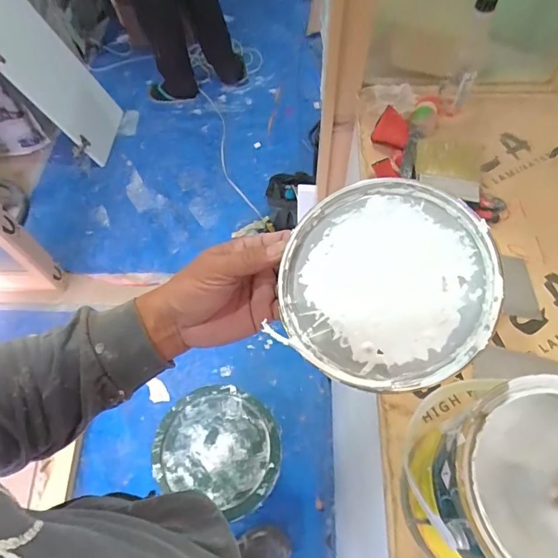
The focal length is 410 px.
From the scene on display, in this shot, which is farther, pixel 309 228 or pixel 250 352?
pixel 250 352

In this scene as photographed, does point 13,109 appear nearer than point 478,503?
No

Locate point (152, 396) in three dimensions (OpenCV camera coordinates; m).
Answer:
(-0.434, 0.406, 1.425)

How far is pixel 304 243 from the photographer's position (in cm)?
31.7

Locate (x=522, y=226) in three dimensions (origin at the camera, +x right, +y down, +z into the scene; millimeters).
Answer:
(391, -84, 667)

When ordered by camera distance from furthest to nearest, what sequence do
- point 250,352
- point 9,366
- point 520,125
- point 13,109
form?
point 13,109
point 250,352
point 520,125
point 9,366

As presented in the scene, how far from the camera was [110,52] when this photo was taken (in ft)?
7.438

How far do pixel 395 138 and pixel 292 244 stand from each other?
0.493 meters

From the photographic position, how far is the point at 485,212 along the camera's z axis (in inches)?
25.68

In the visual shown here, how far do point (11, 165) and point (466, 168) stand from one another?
217.9 cm

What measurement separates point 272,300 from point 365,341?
0.100m

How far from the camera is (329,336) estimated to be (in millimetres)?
298

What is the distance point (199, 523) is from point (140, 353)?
0.698 feet

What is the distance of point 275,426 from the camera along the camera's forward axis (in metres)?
1.030

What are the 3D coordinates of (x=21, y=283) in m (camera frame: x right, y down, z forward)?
(-1.005, 0.017, 1.615)

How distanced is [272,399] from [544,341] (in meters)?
0.988

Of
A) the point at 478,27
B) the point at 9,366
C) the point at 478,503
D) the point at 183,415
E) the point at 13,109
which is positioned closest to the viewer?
the point at 478,503

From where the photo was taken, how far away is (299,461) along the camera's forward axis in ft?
4.271

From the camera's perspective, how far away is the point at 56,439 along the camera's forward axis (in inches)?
14.66

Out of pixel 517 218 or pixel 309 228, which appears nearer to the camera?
pixel 309 228

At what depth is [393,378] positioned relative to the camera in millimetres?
284

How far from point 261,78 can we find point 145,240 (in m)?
1.228

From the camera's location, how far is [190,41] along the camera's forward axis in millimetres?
2348
